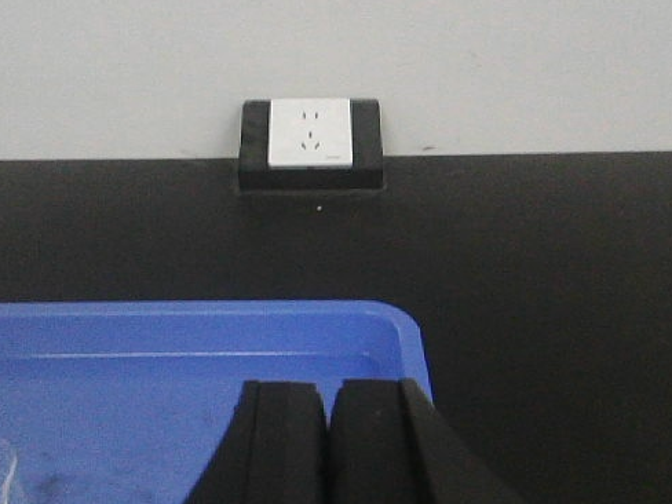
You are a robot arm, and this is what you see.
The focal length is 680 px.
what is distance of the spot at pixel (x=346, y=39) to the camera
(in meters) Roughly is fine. 0.70 m
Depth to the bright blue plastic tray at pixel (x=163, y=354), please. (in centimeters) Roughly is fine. 46 cm
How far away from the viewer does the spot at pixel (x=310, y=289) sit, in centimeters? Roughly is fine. 54 cm
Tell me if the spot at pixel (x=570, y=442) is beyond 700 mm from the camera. no
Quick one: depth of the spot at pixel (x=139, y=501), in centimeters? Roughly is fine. 36 cm
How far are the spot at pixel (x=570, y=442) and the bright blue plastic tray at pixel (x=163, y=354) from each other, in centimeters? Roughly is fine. 26 cm
